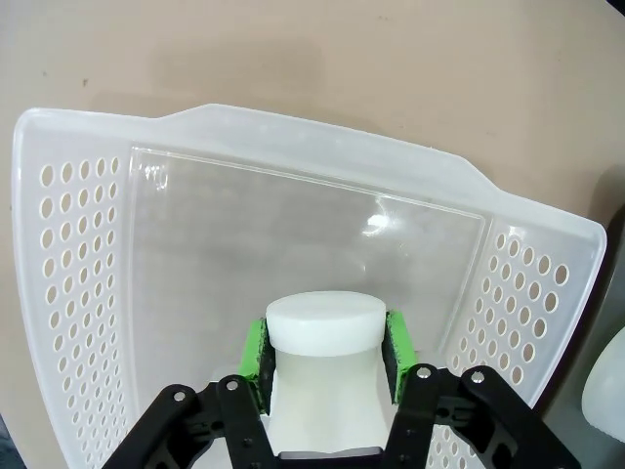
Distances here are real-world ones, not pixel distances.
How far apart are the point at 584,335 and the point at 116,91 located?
1.048ft

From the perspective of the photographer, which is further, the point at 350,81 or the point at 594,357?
the point at 594,357

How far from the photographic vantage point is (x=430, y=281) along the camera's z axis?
179 millimetres

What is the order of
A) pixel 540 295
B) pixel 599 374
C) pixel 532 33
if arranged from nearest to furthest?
pixel 540 295 < pixel 532 33 < pixel 599 374

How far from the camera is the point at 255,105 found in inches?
6.13

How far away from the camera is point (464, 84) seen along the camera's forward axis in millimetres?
154

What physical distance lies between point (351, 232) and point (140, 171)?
0.360ft

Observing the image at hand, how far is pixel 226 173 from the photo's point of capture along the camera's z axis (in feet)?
0.534

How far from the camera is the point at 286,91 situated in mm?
154

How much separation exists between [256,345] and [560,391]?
233 mm

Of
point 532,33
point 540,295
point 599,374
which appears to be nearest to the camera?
point 540,295

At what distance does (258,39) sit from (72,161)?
9.9 centimetres

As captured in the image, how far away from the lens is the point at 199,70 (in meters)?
0.151

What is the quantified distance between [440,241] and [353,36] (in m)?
0.111

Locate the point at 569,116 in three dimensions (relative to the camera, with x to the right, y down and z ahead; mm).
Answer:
(148, -70, 156)

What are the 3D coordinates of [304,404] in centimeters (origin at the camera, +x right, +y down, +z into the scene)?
(-0.3, 6.5, 12.9)

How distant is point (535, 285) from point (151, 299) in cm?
19.1

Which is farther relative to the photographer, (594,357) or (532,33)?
(594,357)

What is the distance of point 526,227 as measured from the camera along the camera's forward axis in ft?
0.456

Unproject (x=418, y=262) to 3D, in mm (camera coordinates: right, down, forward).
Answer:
(55, 12, 176)

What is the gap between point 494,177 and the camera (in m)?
0.166

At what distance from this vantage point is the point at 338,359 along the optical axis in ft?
0.419

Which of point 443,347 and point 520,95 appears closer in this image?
point 520,95
